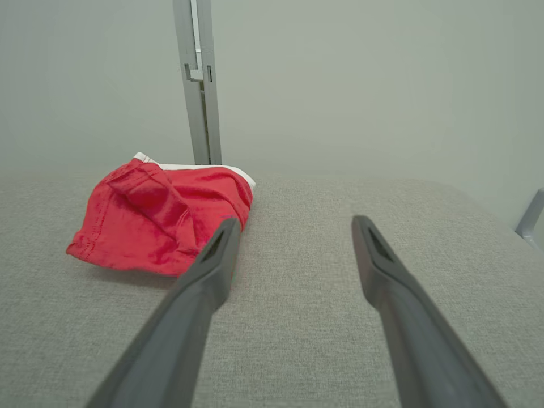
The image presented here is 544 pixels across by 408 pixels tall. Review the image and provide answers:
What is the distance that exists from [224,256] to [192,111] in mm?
709

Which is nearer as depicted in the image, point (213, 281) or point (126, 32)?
point (213, 281)

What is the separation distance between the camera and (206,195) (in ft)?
0.98

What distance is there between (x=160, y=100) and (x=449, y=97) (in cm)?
72.3

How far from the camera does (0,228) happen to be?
0.31m

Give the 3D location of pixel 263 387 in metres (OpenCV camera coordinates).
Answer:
(-0.005, 0.123, 0.186)

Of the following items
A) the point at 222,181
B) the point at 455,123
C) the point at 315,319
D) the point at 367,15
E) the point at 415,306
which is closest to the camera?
the point at 415,306

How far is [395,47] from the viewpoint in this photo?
0.62 m

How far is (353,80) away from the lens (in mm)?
662

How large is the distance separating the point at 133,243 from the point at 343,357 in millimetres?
197

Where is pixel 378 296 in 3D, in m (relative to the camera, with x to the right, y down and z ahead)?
(0.031, 0.027, 0.081)

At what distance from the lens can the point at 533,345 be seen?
21.4cm

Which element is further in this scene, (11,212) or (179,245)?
(11,212)

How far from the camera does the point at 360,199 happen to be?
1.314ft

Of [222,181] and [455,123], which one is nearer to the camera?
[222,181]

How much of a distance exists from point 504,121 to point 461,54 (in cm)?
22.4

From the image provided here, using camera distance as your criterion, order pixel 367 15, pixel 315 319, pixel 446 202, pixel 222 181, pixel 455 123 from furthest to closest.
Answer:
pixel 455 123 > pixel 367 15 > pixel 446 202 > pixel 222 181 > pixel 315 319

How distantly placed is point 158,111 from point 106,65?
15.1cm

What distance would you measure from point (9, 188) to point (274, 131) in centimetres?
53.6

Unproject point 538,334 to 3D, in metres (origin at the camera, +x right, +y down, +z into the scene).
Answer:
(0.232, 0.114, 0.224)

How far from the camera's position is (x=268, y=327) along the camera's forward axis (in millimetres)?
221

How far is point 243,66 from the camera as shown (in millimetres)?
661

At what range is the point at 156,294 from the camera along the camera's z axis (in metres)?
0.24
